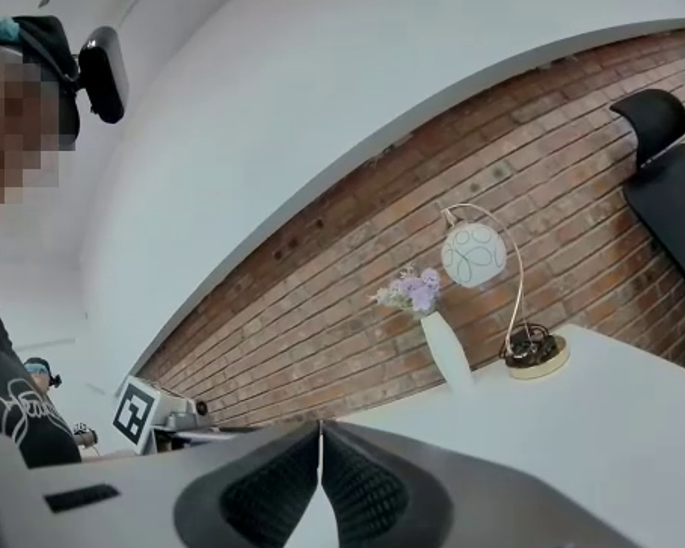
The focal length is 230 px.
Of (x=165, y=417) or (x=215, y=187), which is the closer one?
(x=165, y=417)

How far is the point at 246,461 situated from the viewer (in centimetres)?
5.4

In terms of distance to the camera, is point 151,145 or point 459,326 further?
point 151,145

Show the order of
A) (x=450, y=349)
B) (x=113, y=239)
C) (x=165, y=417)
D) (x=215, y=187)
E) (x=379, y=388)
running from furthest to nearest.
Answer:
(x=113, y=239) > (x=215, y=187) > (x=379, y=388) > (x=450, y=349) > (x=165, y=417)

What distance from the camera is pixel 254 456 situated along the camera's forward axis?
0.058 m

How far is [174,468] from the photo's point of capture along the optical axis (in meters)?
0.040

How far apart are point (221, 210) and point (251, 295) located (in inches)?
13.86

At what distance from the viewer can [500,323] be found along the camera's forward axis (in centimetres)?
56.6

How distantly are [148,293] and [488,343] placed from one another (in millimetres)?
1530

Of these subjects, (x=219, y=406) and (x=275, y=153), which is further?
(x=219, y=406)

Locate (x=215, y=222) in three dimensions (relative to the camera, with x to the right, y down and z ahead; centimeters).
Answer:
(-46.8, -20.4, 77.4)

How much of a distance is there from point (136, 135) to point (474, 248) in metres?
2.078

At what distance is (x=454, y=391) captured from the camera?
513 millimetres

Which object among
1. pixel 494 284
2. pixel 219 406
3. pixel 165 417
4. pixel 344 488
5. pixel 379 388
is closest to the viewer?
pixel 344 488

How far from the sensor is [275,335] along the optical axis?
2.746ft

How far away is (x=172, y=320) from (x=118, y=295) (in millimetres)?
798

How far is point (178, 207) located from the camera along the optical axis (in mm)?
873

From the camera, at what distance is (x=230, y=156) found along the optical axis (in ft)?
2.481

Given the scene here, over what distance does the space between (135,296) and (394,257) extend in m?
1.477

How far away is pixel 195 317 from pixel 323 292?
767 mm

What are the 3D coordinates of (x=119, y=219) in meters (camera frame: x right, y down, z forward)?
(-1.538, -0.449, 1.183)

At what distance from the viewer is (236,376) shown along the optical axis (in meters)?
0.918

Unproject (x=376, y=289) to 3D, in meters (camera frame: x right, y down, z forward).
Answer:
(0.105, 0.045, 0.699)
